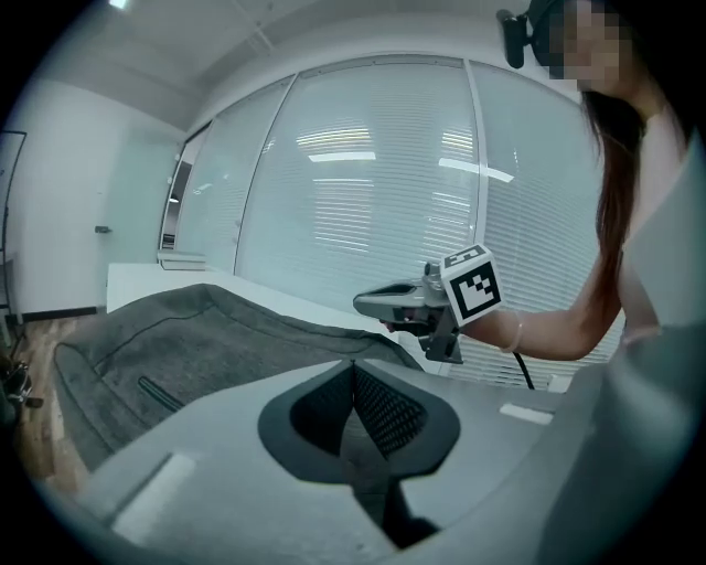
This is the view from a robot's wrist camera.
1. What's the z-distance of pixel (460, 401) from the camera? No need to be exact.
5 centimetres
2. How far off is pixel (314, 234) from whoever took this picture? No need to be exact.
69 centimetres
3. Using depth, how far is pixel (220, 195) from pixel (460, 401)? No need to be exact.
142 centimetres
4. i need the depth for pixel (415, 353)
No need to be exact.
57 centimetres
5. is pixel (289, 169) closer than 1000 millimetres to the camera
yes
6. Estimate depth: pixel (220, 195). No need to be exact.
89 centimetres
